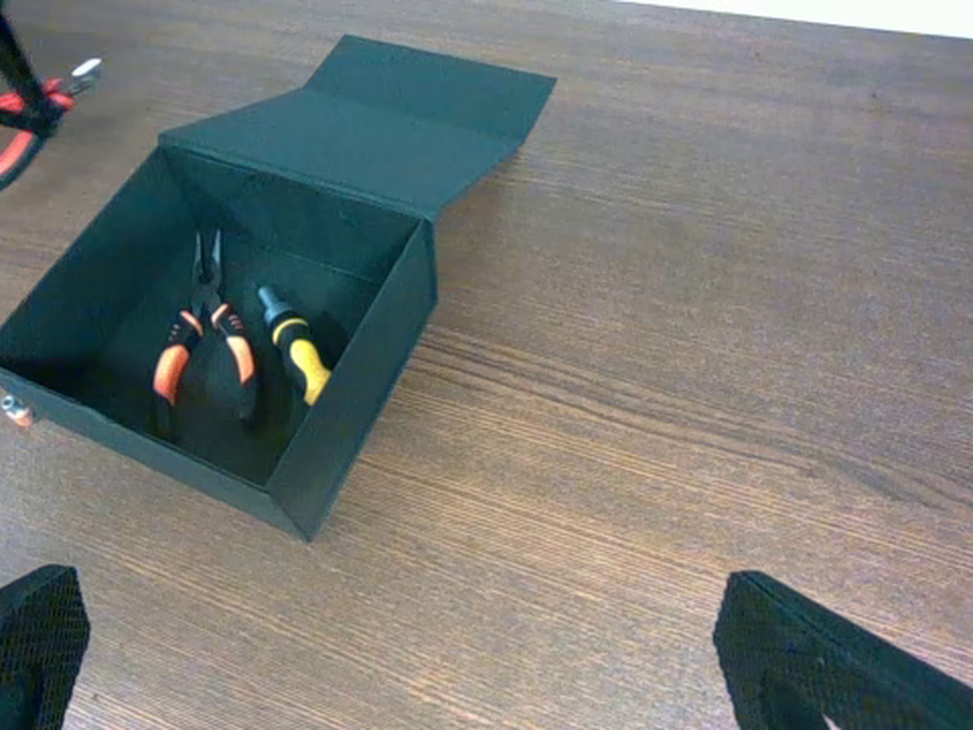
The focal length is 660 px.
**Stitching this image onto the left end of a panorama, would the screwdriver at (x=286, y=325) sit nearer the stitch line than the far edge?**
no

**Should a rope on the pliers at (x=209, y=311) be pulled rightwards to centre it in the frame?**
yes

